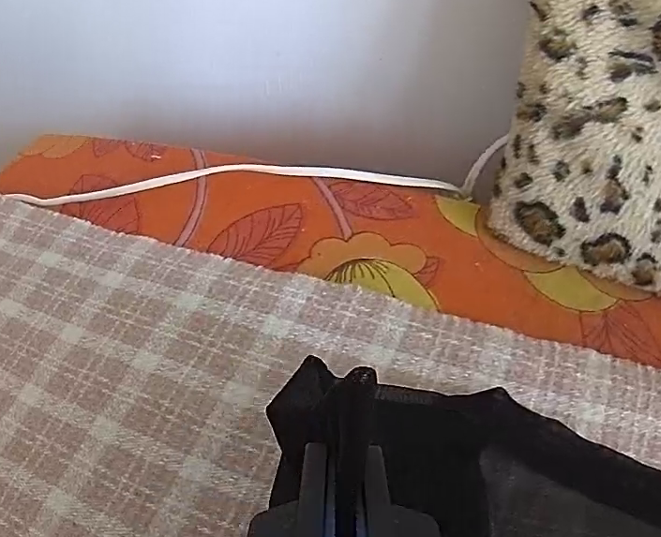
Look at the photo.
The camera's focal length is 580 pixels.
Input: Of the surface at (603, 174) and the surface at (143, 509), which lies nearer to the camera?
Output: the surface at (143, 509)
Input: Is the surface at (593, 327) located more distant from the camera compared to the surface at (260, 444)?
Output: yes
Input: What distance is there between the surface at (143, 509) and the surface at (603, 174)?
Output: 248mm
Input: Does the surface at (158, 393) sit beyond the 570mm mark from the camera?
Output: no
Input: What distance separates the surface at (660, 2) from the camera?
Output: 205mm
